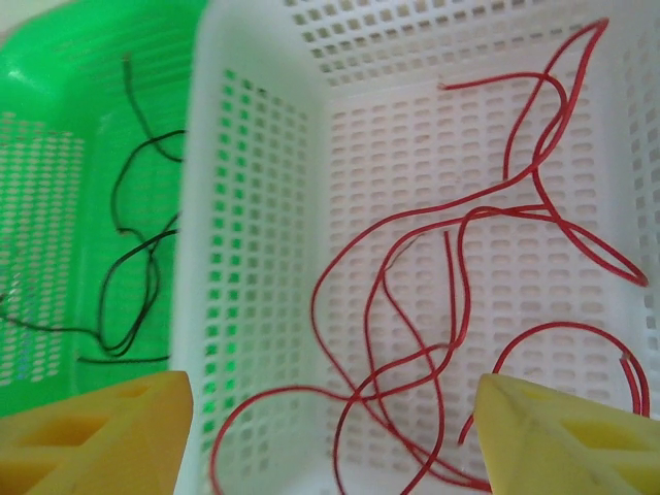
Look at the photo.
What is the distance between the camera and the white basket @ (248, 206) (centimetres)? Approximately 25.6 cm.
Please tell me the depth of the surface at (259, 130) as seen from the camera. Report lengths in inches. Approximately 10.4 in.
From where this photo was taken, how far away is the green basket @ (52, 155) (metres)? Approximately 0.390 m.
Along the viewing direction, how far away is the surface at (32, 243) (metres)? Approximately 0.374 m.
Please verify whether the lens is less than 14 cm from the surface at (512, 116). No.
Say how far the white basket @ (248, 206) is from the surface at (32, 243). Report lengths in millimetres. Approximately 255 mm.
